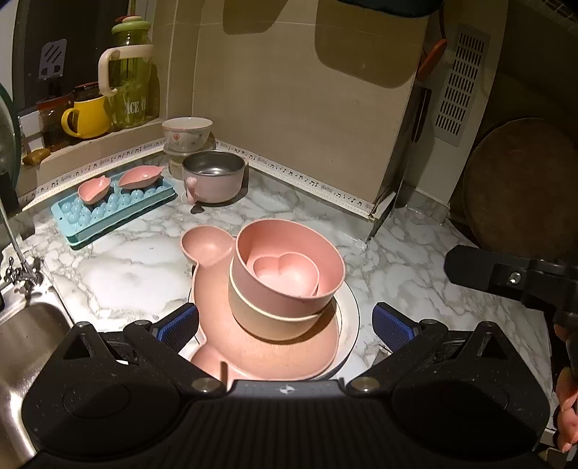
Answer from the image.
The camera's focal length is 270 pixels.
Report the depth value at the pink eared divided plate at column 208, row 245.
339 millimeters

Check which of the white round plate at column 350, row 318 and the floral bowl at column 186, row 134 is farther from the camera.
the floral bowl

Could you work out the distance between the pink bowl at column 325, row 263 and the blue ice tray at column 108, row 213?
362 millimeters

